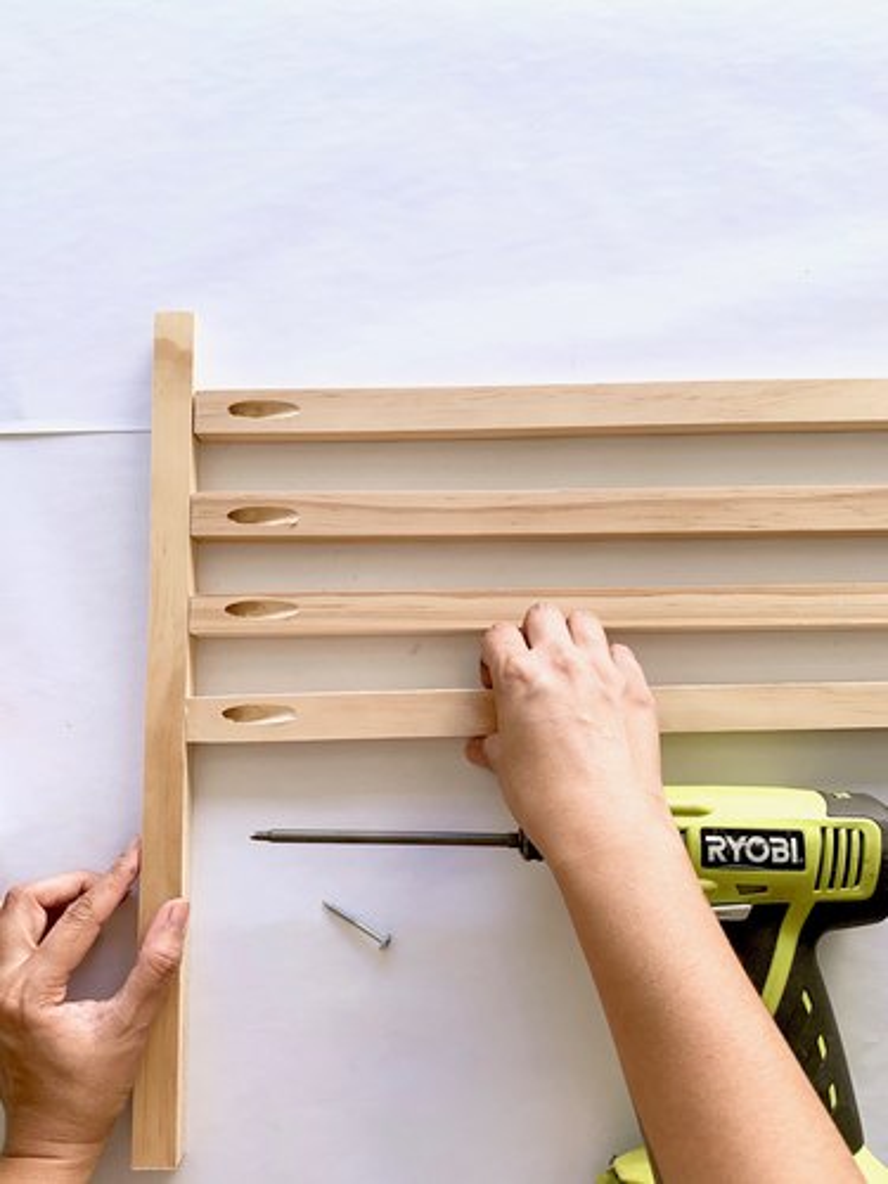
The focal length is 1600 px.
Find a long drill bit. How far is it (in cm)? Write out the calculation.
Position in the image: (410, 839)
Endpoints: (252, 834), (538, 851)
Span in pixels = √((538 - 252)² + (851 - 834)²) = 287 px
True span ≈ 13.5 cm
Depth = focal length · true span / span in pixels = 1600 · 13.5 / 287 = 75.3 cm
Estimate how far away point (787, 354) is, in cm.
81.5
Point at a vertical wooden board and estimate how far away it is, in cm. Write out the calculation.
Position in the image: (169, 718)
Endpoints: (155, 1166), (176, 313)
Span in pixels = √((176 - 155)² + (1166 - 313)²) = 853 px
True span ≈ 41.3 cm
Depth = focal length · true span / span in pixels = 1600 · 41.3 / 853 = 77.5 cm
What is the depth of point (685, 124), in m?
0.83
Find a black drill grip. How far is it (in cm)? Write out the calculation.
Position in the image: (803, 1009)
Endpoints: (758, 905), (860, 1147)
Span in pixels = √((860 - 758)² + (1147 - 905)²) = 263 px
True span ≈ 12.2 cm
Depth = focal length · true span / span in pixels = 1600 · 12.2 / 263 = 74.2 cm
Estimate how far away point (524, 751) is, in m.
0.74
